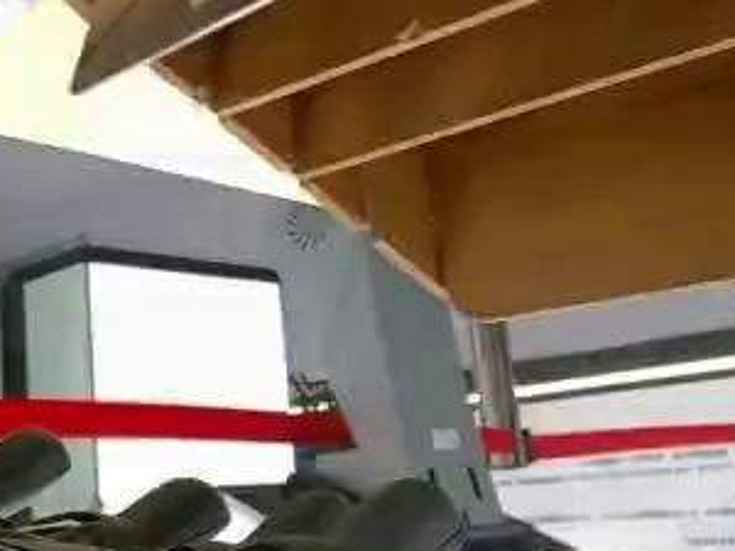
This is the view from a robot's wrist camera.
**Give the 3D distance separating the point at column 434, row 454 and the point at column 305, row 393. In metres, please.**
3.11

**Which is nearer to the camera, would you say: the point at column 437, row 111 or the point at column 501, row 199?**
point at column 437, row 111

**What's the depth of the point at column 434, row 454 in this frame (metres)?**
1.56

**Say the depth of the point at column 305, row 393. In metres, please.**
4.63

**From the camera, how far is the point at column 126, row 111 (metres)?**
0.47

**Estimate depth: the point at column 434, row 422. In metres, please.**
1.58

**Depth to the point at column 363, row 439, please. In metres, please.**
1.56

